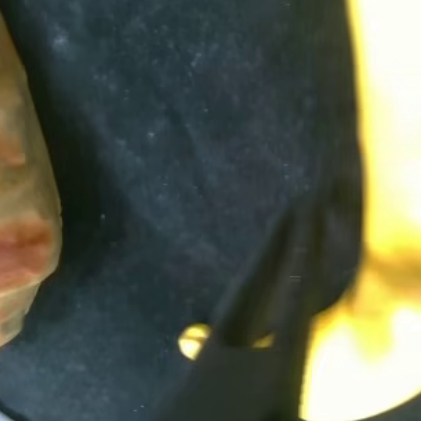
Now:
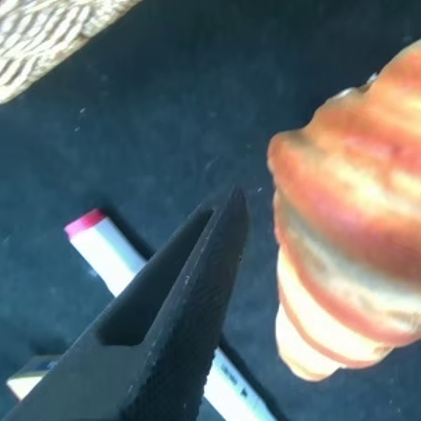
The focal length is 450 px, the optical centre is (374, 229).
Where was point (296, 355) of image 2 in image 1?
out of view
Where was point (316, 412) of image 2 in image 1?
[34, 403]
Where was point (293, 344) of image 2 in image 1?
out of view
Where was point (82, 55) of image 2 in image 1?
out of view
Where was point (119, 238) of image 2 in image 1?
out of view
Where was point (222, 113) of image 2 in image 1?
out of view
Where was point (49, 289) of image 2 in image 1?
out of view
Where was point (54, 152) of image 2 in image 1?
out of view
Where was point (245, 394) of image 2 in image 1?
out of view
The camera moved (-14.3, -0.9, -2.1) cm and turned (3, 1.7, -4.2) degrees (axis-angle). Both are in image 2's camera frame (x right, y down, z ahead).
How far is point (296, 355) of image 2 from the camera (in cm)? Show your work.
Match in image 1: out of view, so can't triangulate
Depth by eye ≈ 16.9 cm
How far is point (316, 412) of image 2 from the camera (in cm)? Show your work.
Match in image 1: (34, 403)
Lens distortion: too large to triangulate
Depth by eye ≈ 22.0 cm
